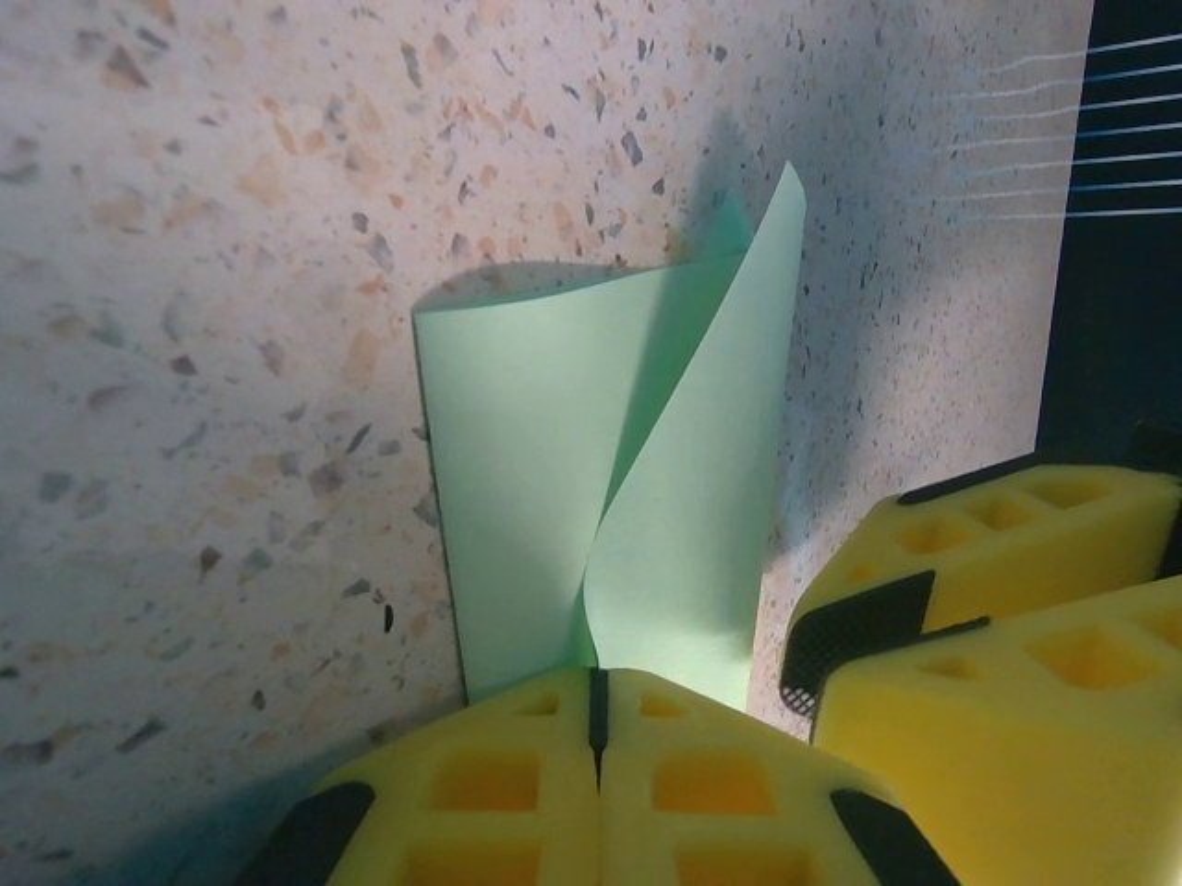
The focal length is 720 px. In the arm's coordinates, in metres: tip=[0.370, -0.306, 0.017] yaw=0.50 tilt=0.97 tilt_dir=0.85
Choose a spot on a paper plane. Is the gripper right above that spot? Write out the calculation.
Paper plane: at (619, 499)
Where the gripper would land: (557, 688)
Gap right in the image ~ 0.011 m
Gap up in the image ~ 0.025 m
Image right, in the arm's axes = (cos(yaw), sin(yaw)) = (cos(0.50), sin(0.50)) = (0.878, 0.479)
Image up, in the arm's axes = (-sin(yaw), cos(yaw)) = (-0.479, 0.878)
Move = gap right * image right + gap up * image up = 0.011 * (0.878, 0.479) + 0.025 * (-0.479, 0.878) = (-0.002, 0.027) m
Target = tip + move = (0.370, -0.306) + (-0.002, 0.027) = (0.368, -0.279) m
Length of the move = sqrt((-0.002)**2 + 0.027**2) = 0.027 m
Lined up (within 0.02 m)? 0.027 >= 0.02, so no
